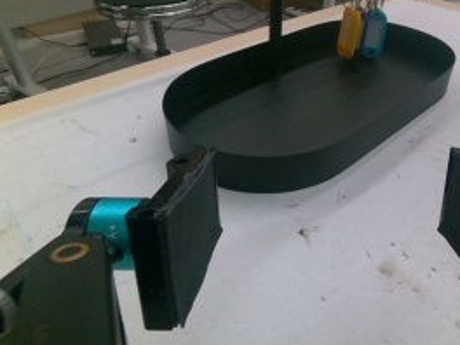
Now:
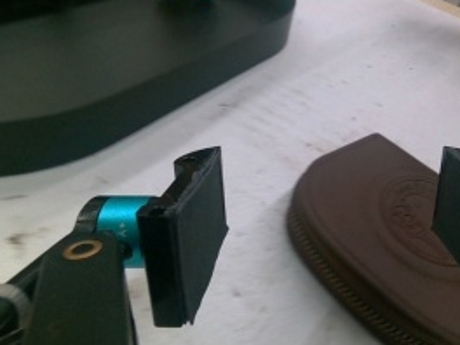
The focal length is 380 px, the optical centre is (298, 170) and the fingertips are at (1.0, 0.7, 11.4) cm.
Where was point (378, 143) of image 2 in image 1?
out of view
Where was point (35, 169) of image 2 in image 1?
[299, 188]
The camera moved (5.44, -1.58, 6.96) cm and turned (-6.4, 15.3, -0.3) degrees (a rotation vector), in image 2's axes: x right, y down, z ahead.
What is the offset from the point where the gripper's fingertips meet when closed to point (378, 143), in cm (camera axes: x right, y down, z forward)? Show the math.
Match in image 1: out of view, so can't triangulate
Depth by eye ≈ 19.9 cm
Right of the camera = (x − centre x) × depth / focal length = (378 − 298) × 19.9 / 380 = 4.2 cm
Down from the camera = (y − centre y) × depth / focal length = (143 − 170) × 19.9 / 380 = -1.4 cm
From the fingertips = (right, down, depth) − fingertips = (4.2, -1.4, 19.9) − (1.0, 0.7, 11.4) = (3.2, -2.1, 8.5) cm
Between the fingers? no
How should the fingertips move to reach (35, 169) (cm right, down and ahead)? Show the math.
Match in image 1: (299, 188)
Lens distortion: small
With the camera's turn undone = (299, 188) rotated by (6.4, -15.3, 0.3) degrees = (195, 145)
Disparity in x = 195 − 35 = 160 px
Pixels from centre = 195 − 298 = -103 px
Depth = (focal length × move right − pixels from centre × move ahead) / disparity = (380 × 5.44 − (-103) × 6.96) / 160 = (2067.2 − (-716.88)) / 160 = 2784.08 / 160 = 17.4 cm
Right of the camera ≈ -12.2 cm
Down from the camera ≈ 0.0 cm
From the fingertips = (right, down, depth) − fingertips = (-12.2, 0.0, 17.4) − (1.0, 0.7, 11.4) = (-13.2, -0.7, 6.0) cm
Between the fingers? no
